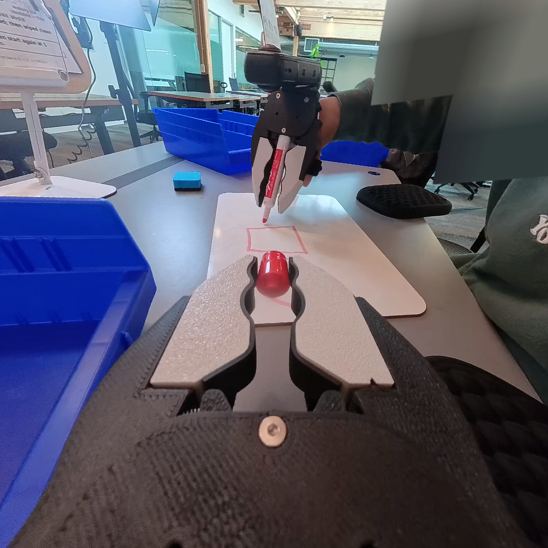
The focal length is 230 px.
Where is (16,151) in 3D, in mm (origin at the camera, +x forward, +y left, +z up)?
(1720, 1925, 919)

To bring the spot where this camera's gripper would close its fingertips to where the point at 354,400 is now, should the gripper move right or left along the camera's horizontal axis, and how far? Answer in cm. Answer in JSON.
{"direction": "right", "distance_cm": 2.2}

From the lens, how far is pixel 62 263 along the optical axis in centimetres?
16.6

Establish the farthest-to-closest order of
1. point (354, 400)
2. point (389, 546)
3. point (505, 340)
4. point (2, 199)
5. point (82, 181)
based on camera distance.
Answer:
point (82, 181)
point (505, 340)
point (2, 199)
point (354, 400)
point (389, 546)

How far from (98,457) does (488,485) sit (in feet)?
0.264

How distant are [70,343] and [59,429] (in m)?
0.109

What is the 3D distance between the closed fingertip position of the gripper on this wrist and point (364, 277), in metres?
0.168

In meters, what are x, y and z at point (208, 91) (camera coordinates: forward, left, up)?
(4.449, 1.267, 3.526)

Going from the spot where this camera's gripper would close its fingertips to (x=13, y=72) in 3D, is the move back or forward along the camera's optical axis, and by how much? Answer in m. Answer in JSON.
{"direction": "forward", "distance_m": 0.130}

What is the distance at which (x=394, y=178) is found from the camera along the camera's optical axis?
621 mm

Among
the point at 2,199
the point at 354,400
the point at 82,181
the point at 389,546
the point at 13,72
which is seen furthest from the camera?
the point at 82,181

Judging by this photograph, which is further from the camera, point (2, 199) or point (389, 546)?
point (2, 199)

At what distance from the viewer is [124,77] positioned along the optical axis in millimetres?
687

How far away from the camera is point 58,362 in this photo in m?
0.166

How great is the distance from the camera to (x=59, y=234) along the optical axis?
0.508 ft

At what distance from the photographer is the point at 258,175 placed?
0.334 metres

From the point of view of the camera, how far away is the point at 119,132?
13.854 ft

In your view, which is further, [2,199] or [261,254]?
[261,254]

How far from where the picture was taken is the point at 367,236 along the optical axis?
353 millimetres

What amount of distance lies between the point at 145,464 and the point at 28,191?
52.1cm

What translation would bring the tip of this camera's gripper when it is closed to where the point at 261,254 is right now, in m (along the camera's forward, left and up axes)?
(0.149, 0.015, 0.016)

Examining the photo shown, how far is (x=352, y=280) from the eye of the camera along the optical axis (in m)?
0.264

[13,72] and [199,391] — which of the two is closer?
[199,391]

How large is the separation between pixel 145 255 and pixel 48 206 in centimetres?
13.1

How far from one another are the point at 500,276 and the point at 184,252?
35.8 cm

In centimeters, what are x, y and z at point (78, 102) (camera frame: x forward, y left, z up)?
(149.2, 126.6, 111.2)

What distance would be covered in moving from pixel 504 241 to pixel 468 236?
2.409 metres
